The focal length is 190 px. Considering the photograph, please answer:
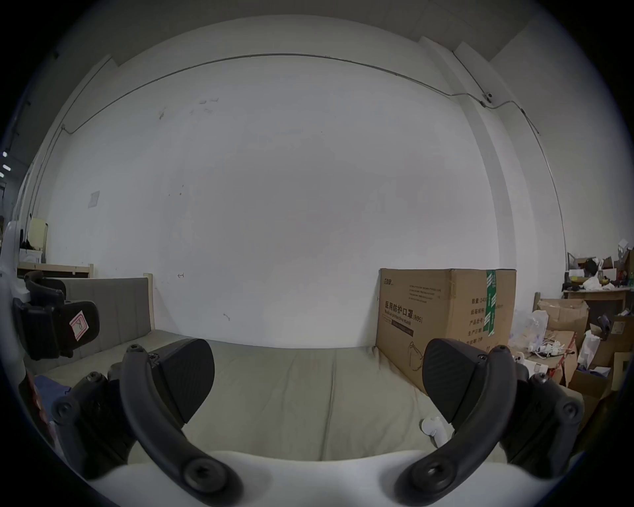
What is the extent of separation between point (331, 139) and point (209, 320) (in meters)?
1.44

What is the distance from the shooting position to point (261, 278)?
1040 millimetres

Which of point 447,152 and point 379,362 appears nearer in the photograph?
point 379,362

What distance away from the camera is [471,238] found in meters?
1.21

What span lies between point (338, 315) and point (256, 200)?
850mm

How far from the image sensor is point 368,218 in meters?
1.13

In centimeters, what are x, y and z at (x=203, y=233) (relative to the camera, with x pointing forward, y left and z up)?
(102.3, 70.2, 12.8)

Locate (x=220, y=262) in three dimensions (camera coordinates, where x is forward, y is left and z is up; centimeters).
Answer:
(102.1, 57.2, -5.3)

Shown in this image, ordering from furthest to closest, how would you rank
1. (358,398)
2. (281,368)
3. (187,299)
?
1. (187,299)
2. (281,368)
3. (358,398)

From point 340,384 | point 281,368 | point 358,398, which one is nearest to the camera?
point 358,398

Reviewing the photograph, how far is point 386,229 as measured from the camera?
114.0 cm

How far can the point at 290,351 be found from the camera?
96.7 centimetres

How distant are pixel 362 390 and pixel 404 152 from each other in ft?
5.03

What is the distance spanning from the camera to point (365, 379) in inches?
26.66

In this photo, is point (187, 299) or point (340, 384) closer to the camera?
point (340, 384)

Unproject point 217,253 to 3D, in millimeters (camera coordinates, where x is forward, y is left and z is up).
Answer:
(1024, 594, 4)

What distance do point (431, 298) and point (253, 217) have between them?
1007 mm

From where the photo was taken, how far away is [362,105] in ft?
3.97

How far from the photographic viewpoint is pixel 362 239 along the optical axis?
1.12 m

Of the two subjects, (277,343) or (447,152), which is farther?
(447,152)

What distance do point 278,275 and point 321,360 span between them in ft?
1.73

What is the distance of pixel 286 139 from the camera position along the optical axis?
1.12 m

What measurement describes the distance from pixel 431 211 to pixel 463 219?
0.37 metres
